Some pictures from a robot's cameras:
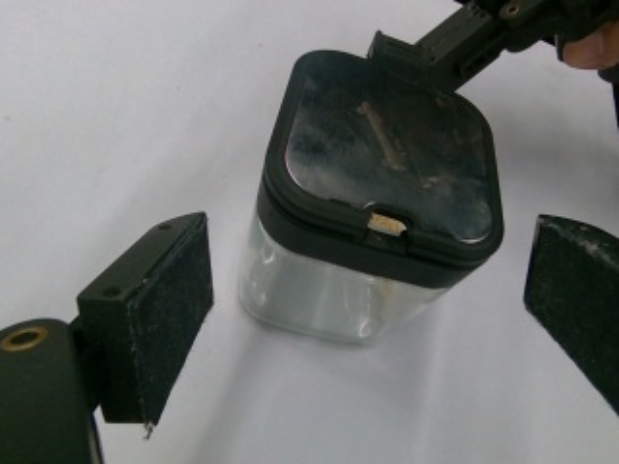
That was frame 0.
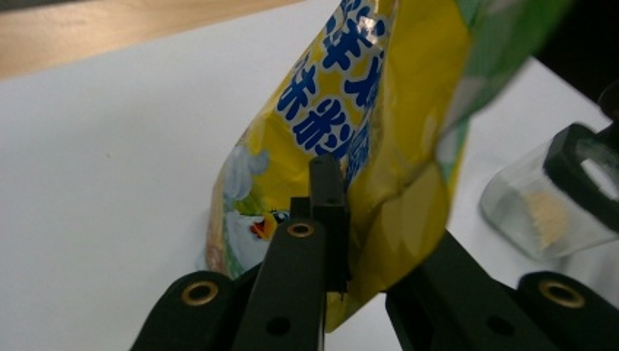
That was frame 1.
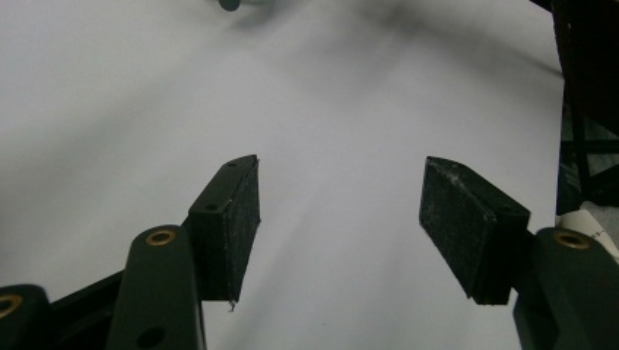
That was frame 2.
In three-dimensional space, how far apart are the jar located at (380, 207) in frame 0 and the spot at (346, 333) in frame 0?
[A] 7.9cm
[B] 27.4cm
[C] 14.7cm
[A] 7.9cm
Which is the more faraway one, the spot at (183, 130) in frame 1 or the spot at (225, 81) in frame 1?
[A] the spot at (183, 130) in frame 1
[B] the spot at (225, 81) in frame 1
[B] the spot at (225, 81) in frame 1
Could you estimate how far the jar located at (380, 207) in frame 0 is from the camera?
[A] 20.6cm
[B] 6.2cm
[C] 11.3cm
[C] 11.3cm
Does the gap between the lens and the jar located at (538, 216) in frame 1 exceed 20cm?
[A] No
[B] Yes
[B] Yes
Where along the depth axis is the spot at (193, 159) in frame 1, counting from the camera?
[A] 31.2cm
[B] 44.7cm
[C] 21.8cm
[C] 21.8cm
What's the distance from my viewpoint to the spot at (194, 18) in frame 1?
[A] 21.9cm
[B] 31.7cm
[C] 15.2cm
[B] 31.7cm
